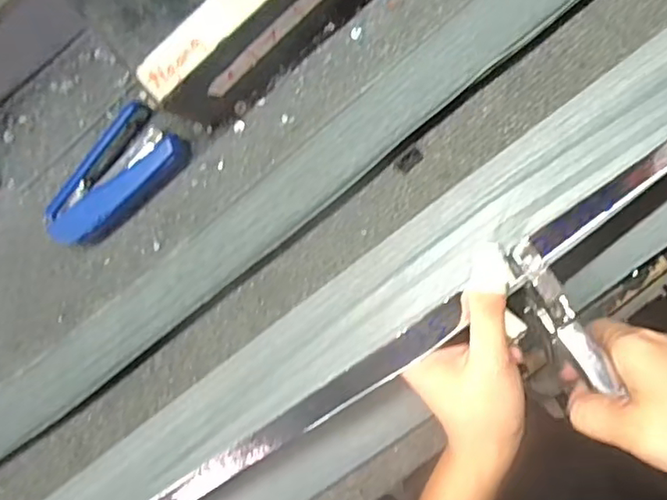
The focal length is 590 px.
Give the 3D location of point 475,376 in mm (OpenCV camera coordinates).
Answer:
(76, 66, 307)

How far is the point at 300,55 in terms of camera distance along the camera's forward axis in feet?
1.403

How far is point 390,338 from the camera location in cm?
31.7

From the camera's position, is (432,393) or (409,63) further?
(409,63)

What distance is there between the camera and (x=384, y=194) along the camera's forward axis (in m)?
0.424

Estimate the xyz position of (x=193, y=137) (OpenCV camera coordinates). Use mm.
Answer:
(-101, -83, 449)

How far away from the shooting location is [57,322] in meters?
0.474

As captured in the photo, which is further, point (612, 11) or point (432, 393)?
point (612, 11)

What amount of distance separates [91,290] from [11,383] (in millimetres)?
90

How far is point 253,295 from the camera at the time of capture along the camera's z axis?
44.7 centimetres

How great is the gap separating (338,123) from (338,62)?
0.052 metres

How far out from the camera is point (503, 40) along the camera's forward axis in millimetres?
382

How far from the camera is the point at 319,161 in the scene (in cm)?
40.7

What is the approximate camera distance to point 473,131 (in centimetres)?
41.1

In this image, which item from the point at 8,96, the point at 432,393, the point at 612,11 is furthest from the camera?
the point at 8,96

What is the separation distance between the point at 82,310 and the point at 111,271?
0.038 meters

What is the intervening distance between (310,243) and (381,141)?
0.306ft

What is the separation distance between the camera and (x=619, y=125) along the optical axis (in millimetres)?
298

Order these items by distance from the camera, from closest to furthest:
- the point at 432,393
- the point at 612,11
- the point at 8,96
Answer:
the point at 432,393 → the point at 612,11 → the point at 8,96

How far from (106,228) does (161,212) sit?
0.130 feet

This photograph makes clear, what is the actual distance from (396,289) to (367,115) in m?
0.137

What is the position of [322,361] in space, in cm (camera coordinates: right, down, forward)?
(-0.5, 6.2, 33.3)

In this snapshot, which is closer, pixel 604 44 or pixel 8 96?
pixel 604 44
